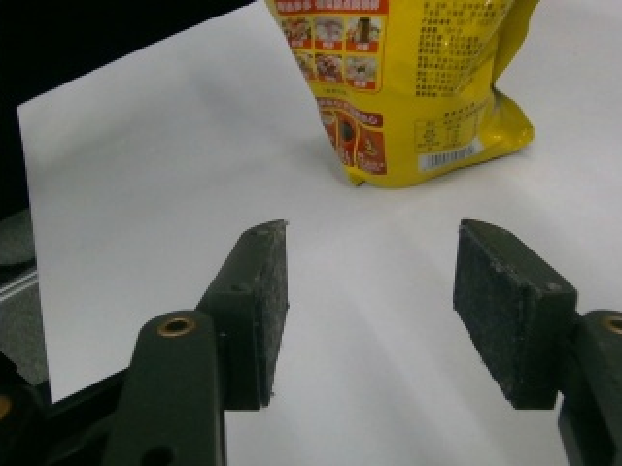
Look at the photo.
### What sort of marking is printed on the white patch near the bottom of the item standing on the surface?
A barcode

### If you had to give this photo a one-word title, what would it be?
Reaching

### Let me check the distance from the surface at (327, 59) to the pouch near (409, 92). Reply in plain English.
38 mm

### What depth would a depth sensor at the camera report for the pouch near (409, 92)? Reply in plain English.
It's about 168 mm away.

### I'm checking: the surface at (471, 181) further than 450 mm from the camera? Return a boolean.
False

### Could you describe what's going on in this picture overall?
Two dark gripper fingers are held open over a plain white surface. Beyond them stands a shiny yellow pouch with red panels, small food pictures and printed text, its top cut off by the edge of the photo. The area past the left side of the white surface is mostly dark.

